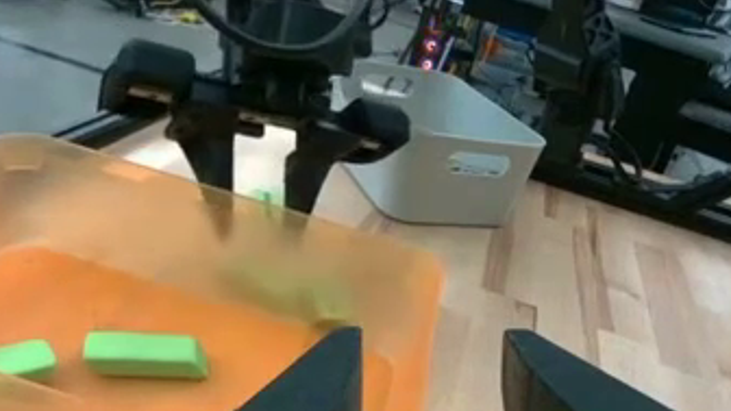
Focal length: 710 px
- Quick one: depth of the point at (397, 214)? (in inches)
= 20.8
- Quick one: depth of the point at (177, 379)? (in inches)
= 13.6
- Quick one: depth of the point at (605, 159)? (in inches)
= 29.2
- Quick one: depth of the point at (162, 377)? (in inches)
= 13.4
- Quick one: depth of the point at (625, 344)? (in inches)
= 17.8
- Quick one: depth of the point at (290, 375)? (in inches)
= 3.5
